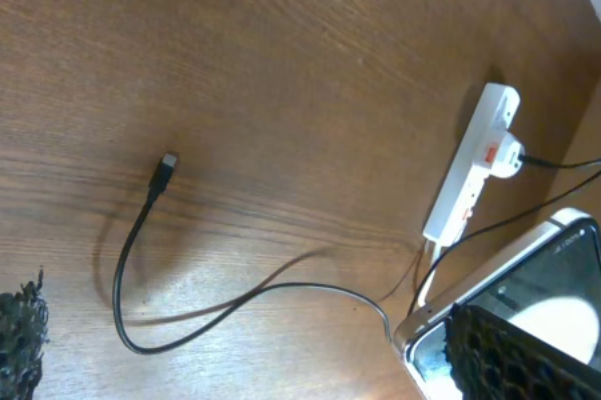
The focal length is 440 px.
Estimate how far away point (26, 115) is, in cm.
22.9
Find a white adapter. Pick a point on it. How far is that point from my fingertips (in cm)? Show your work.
Where the fingertips would meet: pixel (250, 324), depth ≈ 9.5 cm
White adapter: pixel (489, 151), depth ≈ 49.3 cm
Forward = object depth - fingertip depth = 49.3 - 9.5 = 39.8 cm
Right of the fingertips ≈ 26.9 cm
Down from the fingertips ≈ -5.7 cm
Distance = √(forward² + right² + down²) = √(39.8² + 26.9² + (-5.7)²) = 48.4 cm
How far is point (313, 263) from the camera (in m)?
0.42
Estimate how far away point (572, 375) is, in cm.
6.6
